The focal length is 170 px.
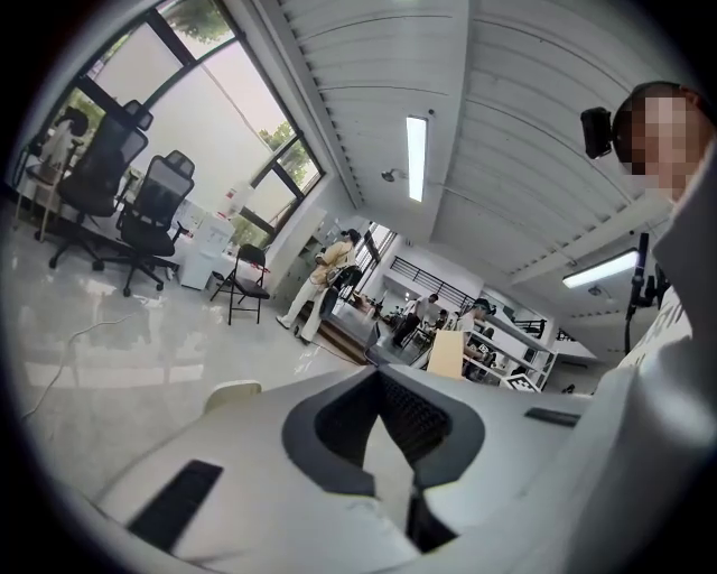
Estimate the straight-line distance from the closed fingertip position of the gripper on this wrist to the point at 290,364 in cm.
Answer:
175.8

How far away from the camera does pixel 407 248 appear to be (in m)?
4.173

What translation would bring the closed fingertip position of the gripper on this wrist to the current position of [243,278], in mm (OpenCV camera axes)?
(-1353, -92, 1516)

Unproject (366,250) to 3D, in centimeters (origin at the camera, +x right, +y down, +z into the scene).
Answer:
(2.5, -80.1, 422.8)

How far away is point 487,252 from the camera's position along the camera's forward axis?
2530 millimetres

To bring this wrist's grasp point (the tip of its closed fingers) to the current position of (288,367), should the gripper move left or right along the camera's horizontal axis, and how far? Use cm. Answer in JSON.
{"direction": "left", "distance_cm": 75.1}

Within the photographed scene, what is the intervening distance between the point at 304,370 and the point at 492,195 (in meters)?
2.834

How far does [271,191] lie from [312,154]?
89.3 cm

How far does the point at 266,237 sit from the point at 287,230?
368 millimetres

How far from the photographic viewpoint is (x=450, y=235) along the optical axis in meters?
2.804

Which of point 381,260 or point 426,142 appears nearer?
point 426,142

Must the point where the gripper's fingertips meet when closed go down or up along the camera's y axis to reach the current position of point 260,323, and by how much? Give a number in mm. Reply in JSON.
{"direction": "down", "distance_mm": 441}

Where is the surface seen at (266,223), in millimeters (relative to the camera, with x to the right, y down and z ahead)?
(-1558, -914, 2341)

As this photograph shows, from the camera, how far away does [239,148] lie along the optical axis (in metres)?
1.490

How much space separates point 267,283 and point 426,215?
8.919 ft

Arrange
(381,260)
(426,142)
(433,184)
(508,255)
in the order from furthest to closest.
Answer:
(381,260), (508,255), (433,184), (426,142)

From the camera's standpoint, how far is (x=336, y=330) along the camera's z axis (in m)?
2.755

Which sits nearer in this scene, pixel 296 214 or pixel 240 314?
pixel 240 314

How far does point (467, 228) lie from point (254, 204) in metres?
3.221

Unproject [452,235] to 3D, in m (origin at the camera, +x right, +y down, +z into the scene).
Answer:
(1.538, -0.826, 2.785)

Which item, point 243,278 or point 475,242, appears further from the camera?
point 475,242

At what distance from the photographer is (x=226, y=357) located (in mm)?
1042

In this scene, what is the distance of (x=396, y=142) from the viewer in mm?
1701

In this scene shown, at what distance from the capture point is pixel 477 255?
276.0 cm

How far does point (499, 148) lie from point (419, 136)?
2.479 ft

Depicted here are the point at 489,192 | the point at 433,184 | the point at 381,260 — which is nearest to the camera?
the point at 489,192

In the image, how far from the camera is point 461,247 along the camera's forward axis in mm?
2886
